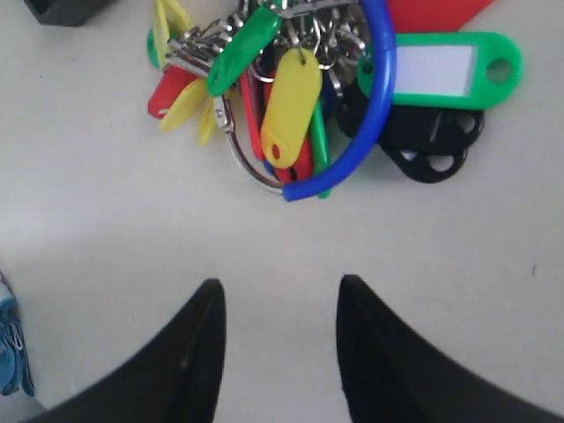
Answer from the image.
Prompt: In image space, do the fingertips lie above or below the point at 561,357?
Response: In the 2D image, the fingertips are above the point at 561,357.

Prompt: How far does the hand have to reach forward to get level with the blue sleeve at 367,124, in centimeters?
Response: 3.4 cm forward.

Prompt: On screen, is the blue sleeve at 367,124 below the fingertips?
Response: No.

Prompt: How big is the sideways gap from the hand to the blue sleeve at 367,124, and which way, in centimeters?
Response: It comes to 2.8 cm right.

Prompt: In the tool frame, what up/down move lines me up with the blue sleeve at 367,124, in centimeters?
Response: Shift 4.5 cm up.

